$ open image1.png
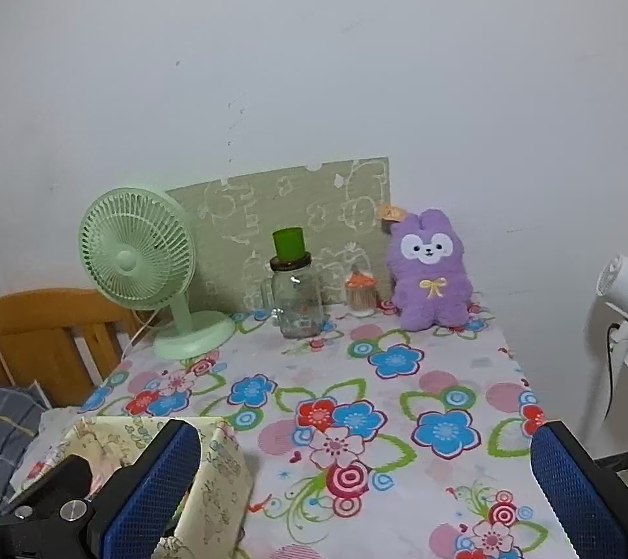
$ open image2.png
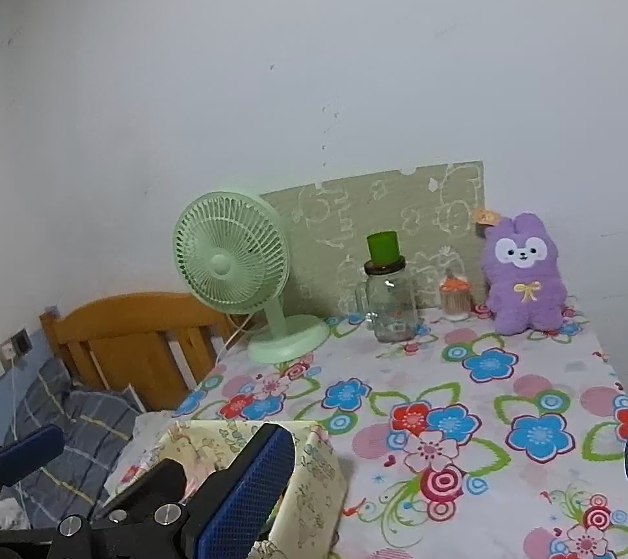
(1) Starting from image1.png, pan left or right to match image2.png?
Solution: left
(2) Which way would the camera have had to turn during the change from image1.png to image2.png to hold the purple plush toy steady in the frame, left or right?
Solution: right
